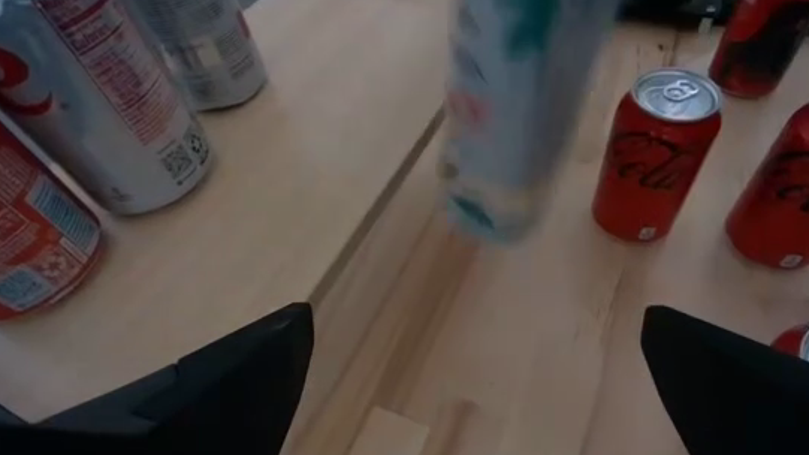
What left-right and up-down translation of the end effector aligns it with the silver can located at column 184, row 0, leaving depth alone? No need to be exact.
5 in to the left, 3 in up
How far from the tips of my gripper is the silver-and-red canned beverage located at column 54, row 53? No need to be exact.
8 in
How far forward of the tool tip is the silver can located at column 184, row 0, along the tool axis? No need to be exact.
6 in
